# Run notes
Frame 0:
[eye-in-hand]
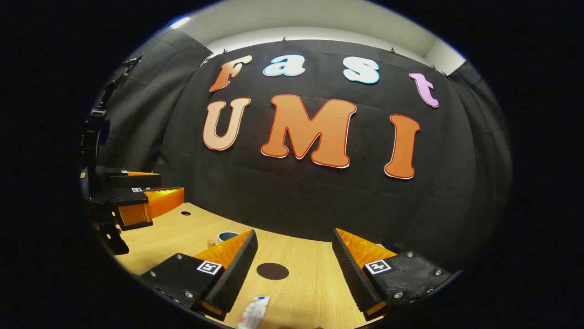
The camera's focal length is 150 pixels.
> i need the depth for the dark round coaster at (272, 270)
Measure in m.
The depth at the dark round coaster at (272, 270) is 0.304 m.
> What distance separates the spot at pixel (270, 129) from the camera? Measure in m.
The spot at pixel (270, 129) has a depth from the camera of 0.584 m.
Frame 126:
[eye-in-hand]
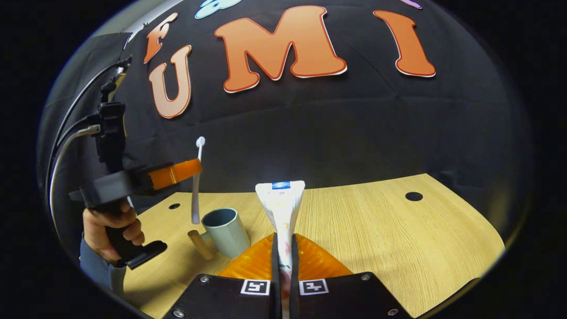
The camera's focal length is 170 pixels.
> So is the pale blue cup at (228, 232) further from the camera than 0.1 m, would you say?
Yes
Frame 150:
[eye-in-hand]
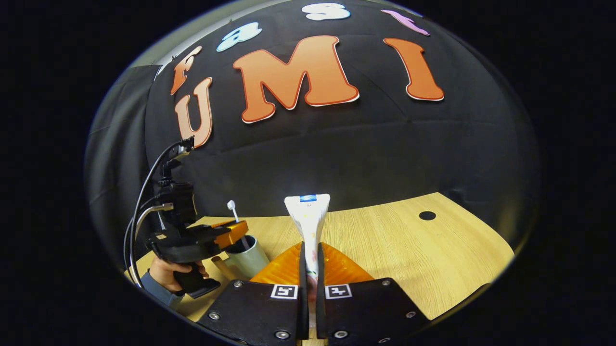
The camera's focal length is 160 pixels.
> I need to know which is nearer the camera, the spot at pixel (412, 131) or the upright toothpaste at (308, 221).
Between the spot at pixel (412, 131) and the upright toothpaste at (308, 221), the one closer to the camera is the upright toothpaste at (308, 221).
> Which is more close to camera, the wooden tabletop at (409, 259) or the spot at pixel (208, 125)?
Of the two, the wooden tabletop at (409, 259) and the spot at pixel (208, 125), the one nearest the camera is the wooden tabletop at (409, 259).
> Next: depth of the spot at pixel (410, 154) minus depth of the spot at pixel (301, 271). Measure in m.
The spot at pixel (410, 154) sits deeper in the scene than the spot at pixel (301, 271), by 0.294 m.
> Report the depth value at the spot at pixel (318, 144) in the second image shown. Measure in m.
The z-distance from the camera to the spot at pixel (318, 144) in the second image shown is 0.466 m.
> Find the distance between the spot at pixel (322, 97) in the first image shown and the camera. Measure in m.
The spot at pixel (322, 97) in the first image shown appears at a camera distance of 0.533 m.
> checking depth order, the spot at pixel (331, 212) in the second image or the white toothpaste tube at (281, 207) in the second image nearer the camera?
Depth-wise, of the spot at pixel (331, 212) in the second image and the white toothpaste tube at (281, 207) in the second image, the nearer is the white toothpaste tube at (281, 207) in the second image.
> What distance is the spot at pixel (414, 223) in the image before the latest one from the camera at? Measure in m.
As far as I can tell, the spot at pixel (414, 223) in the image before the latest one is 0.243 m from the camera.
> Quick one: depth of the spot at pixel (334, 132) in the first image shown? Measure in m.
The distance from the camera to the spot at pixel (334, 132) in the first image shown is 0.520 m.
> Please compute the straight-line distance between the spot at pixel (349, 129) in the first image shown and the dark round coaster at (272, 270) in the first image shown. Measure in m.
The 3D distance between the spot at pixel (349, 129) in the first image shown and the dark round coaster at (272, 270) in the first image shown comes to 0.590 m.
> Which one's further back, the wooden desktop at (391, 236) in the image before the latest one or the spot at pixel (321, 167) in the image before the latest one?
Out of the wooden desktop at (391, 236) in the image before the latest one and the spot at pixel (321, 167) in the image before the latest one, the one further from the camera is the spot at pixel (321, 167) in the image before the latest one.
